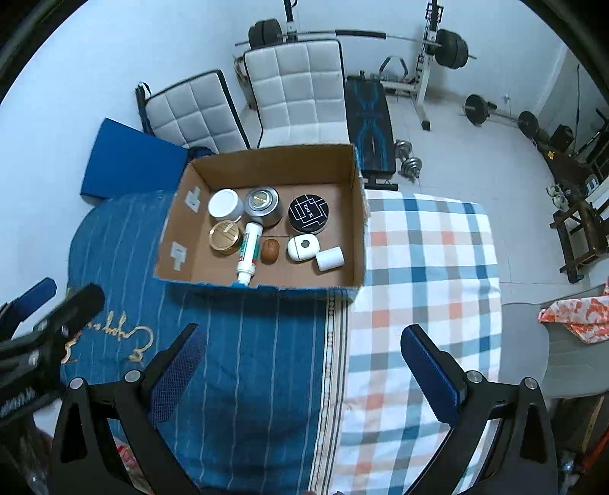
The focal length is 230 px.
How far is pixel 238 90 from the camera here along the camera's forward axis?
4.889 ft

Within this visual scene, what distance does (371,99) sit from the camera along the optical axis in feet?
4.260

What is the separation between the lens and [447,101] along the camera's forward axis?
1.518 metres

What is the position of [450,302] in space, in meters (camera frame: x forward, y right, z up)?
(0.358, 0.268, -0.080)

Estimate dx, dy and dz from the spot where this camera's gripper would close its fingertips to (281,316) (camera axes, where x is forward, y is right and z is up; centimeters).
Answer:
(26.6, -3.6, -6.4)

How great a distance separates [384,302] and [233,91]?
1.820m

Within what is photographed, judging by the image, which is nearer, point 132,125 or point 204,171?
point 204,171

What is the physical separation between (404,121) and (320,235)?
161.7 centimetres

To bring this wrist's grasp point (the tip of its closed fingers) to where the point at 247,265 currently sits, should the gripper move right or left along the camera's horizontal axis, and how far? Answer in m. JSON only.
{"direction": "left", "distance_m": 0.096}

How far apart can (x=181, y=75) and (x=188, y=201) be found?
104.4cm

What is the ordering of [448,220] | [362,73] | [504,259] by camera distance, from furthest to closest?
[362,73] > [504,259] > [448,220]

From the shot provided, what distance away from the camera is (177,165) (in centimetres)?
82.1

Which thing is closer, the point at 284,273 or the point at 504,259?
the point at 284,273

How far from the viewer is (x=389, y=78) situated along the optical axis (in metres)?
1.439

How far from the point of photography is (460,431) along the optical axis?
0.139 ft

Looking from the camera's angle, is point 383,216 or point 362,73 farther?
point 362,73

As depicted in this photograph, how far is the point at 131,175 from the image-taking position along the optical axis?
2.127ft

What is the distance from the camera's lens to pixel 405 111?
1.495m

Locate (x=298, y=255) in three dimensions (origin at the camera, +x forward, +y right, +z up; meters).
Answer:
(0.398, -0.006, 0.005)

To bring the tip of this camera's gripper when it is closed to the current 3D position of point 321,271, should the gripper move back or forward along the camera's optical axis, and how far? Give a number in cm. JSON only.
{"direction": "forward", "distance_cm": 26.4}

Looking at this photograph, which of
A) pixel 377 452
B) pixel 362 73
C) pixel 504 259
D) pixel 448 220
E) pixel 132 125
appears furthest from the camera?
pixel 362 73

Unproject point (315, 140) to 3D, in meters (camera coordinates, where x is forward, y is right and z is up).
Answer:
(0.923, 0.056, 0.508)

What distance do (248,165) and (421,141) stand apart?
1.494 metres

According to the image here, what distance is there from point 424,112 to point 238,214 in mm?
1853

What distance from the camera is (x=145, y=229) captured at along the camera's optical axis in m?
0.495

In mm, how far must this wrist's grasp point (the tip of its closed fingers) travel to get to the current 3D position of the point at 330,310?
268

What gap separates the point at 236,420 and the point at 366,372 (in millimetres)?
248
